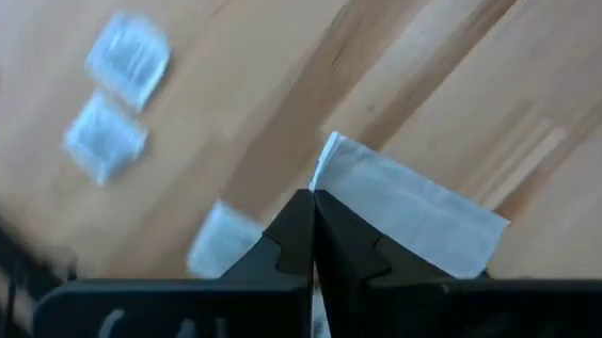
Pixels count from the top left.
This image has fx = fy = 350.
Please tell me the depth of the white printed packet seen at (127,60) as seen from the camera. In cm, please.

25.6

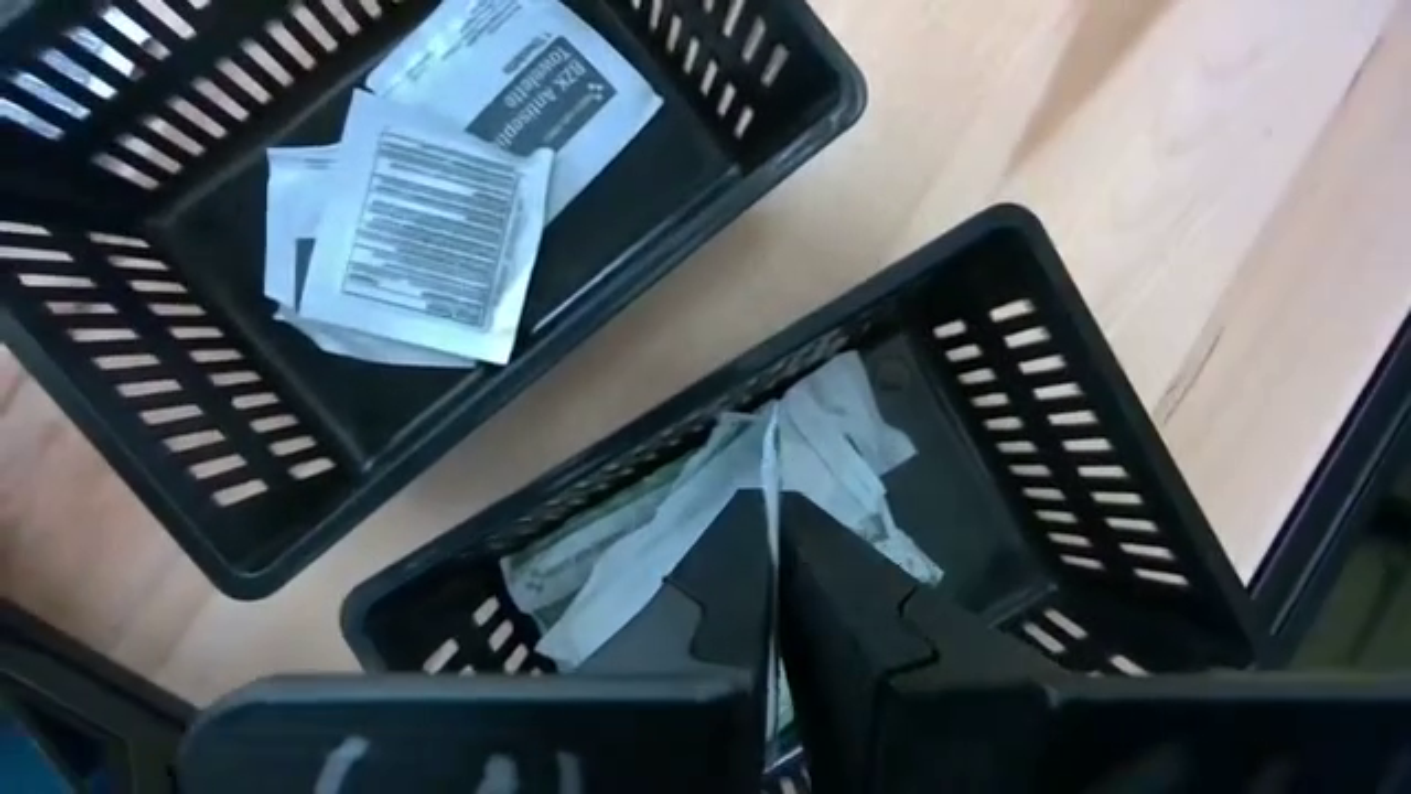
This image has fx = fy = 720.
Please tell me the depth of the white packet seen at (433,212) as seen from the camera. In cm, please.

17.7

